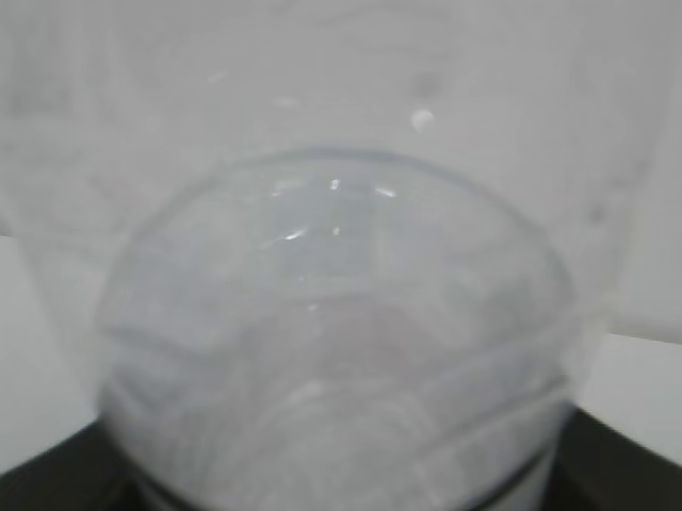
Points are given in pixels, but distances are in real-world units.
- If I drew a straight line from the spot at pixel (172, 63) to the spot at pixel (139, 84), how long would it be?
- 0.027 meters
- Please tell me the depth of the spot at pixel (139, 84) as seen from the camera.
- 0.301 meters
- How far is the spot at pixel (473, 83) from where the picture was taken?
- 0.261 meters
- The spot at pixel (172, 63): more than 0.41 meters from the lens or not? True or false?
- False
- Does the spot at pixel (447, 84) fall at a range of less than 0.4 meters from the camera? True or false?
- True
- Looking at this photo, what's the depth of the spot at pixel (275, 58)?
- 0.273 meters
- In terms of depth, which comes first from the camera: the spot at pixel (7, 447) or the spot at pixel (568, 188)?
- The spot at pixel (7, 447)
